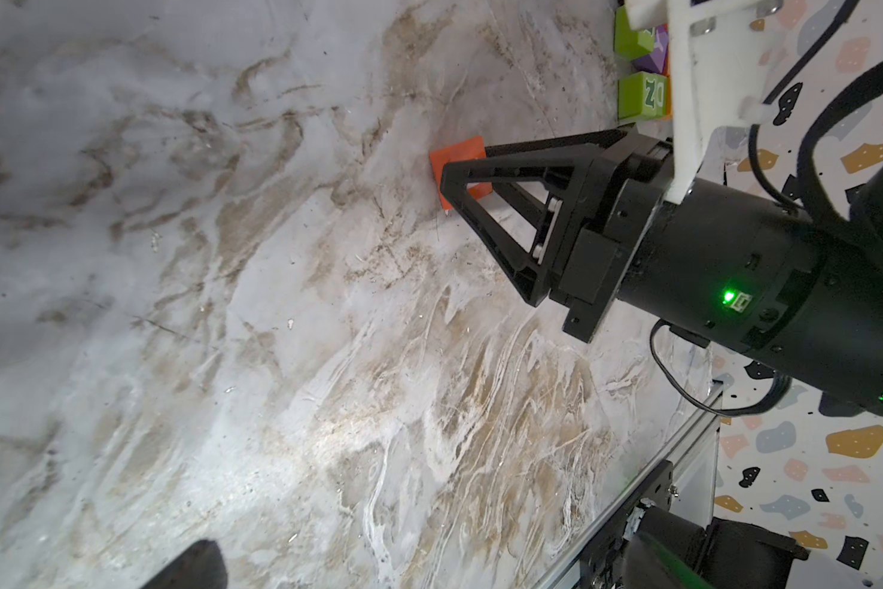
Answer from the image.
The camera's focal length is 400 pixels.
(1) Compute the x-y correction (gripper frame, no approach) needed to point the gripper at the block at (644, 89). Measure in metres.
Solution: 0.172 m right; 0.103 m up
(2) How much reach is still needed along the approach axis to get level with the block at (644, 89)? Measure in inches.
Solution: roughly 11.8 in
